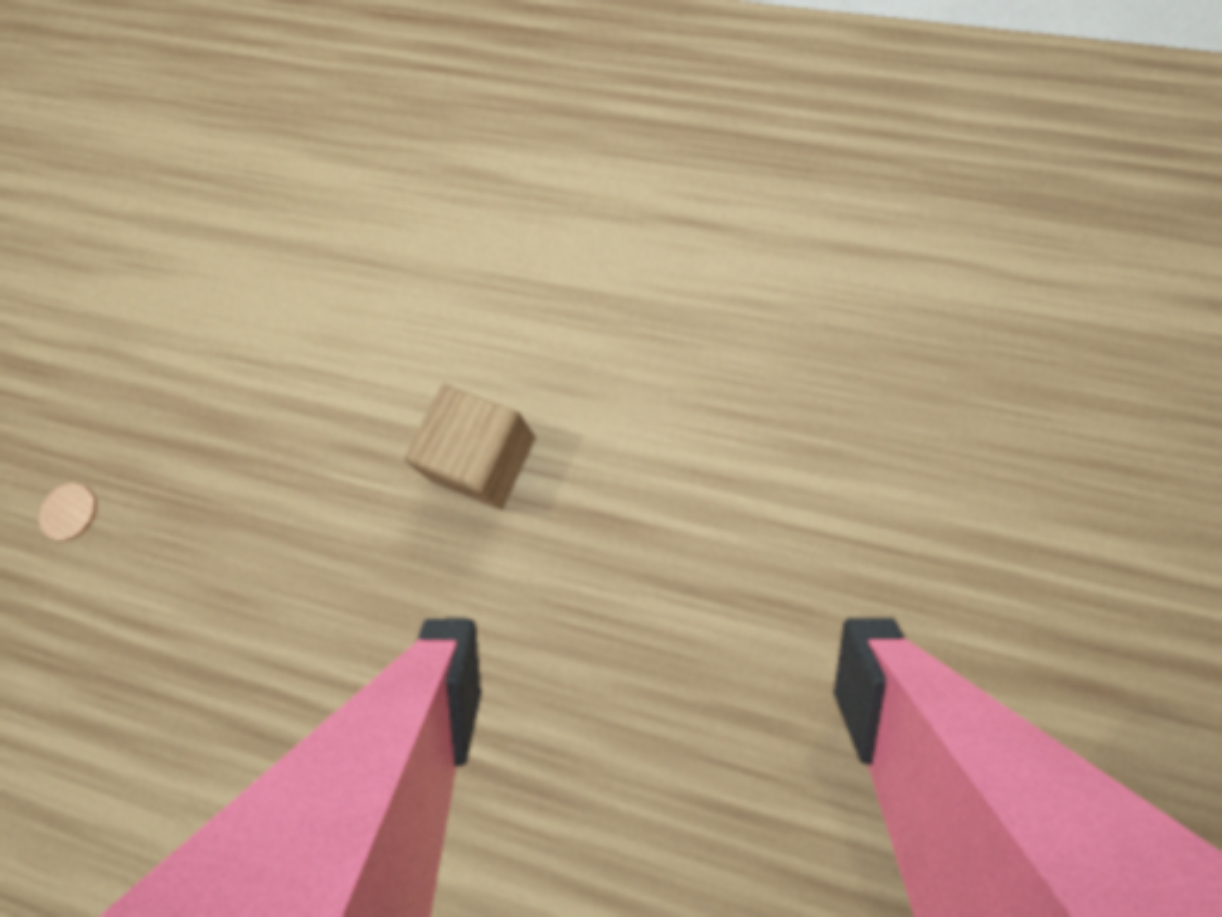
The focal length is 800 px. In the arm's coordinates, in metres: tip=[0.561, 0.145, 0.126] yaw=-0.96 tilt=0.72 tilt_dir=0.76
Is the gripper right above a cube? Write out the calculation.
Cube: pixel (471, 445)
Where the gripper would land, going straight down: (683, 677)
Error right in the image ≈ -0.065 m
Error up in the image ≈ 0.073 m
Image right, in the arm's axes = (cos(yaw), sin(yaw)) = (cos(-0.96), sin(-0.96)) = (0.574, -0.819)
Image up, in the arm's axes = (-sin(yaw), cos(yaw)) = (0.819, 0.574)
Move = error right × image right + error up × image up = -0.065 × (0.574, -0.819) + 0.073 × (0.819, 0.574) = (0.022, 0.095) m
Goal = tip + move = (0.561, 0.145) + (0.022, 0.095) = (0.583, 0.240) m
Length of the move = √(0.022² + 0.095²) = 0.098 m
Lined up (within 0.02 m)? 0.098 ≥ 0.02, so no
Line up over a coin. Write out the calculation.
Coin: pixel (68, 512)
Where the gripper would land, going straight down: (683, 677)
Error right in the image ≈ -0.230 m
Error up in the image ≈ 0.062 m
Image right, in the arm's axes = (cos(yaw), sin(yaw)) = (cos(-0.96), sin(-0.96)) = (0.574, -0.819)
Image up, in the arm's axes = (-sin(yaw), cos(yaw)) = (0.819, 0.574)
Move = error right × image right + error up × image up = -0.230 × (0.574, -0.819) + 0.062 × (0.819, 0.574) = (-0.081, 0.224) m
Goal = tip + move = (0.561, 0.145) + (-0.081, 0.224) = (0.480, 0.369) m
Length of the move = √((-0.081)² + 0.224²) = 0.238 m
Lined up before the move (within 0.02 m)? 0.238 ≥ 0.02, so no
